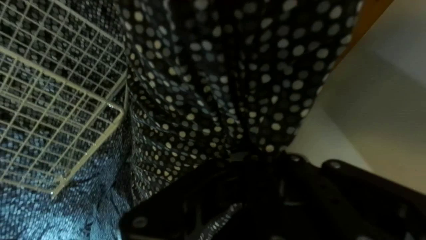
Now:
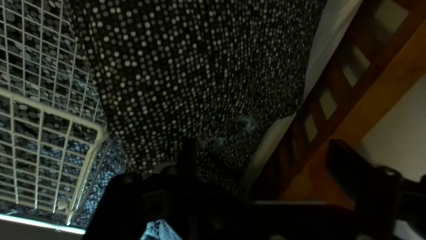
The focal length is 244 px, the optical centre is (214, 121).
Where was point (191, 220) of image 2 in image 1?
on the gripper
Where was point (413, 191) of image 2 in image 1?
on the gripper
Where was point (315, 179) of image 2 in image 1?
hidden
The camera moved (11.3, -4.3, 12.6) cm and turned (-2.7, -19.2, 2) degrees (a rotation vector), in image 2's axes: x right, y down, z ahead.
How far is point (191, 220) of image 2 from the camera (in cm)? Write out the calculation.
Same point in image 1: it moves with the camera, so can't triangulate
Estimated depth: about 9.7 cm
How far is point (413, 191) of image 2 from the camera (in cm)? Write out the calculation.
Same point in image 1: it moves with the camera, so can't triangulate
Estimated depth: about 11.0 cm
